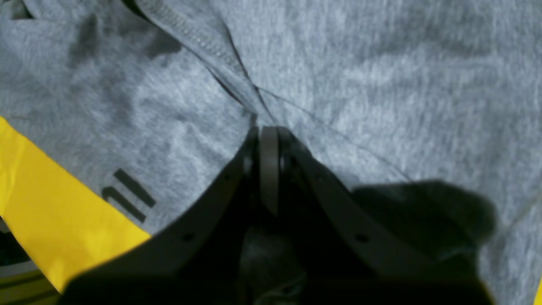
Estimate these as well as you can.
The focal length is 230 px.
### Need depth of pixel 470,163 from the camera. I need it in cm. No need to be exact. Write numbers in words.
Nine centimetres.

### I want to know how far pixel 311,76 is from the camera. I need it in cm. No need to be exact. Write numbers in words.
Eleven centimetres.

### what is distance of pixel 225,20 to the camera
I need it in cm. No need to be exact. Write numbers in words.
Thirteen centimetres.

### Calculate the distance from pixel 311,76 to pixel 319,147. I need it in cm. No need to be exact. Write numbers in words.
Four centimetres.

